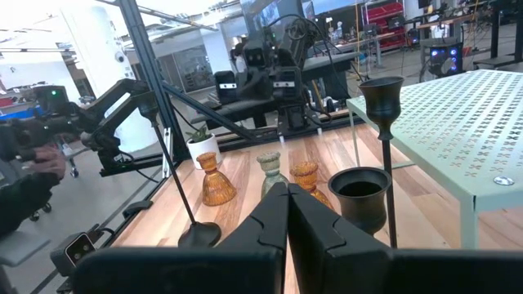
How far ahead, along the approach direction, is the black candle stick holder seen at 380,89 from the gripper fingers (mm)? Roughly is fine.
87 mm
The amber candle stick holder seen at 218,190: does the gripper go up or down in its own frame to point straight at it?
down
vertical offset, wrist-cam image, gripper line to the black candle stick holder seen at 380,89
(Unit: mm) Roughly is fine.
30 mm up
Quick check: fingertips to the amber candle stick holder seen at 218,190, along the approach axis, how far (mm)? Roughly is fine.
342 mm
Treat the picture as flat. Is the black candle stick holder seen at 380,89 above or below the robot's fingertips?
above
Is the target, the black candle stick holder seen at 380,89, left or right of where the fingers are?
right
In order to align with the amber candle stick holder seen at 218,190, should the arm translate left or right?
left
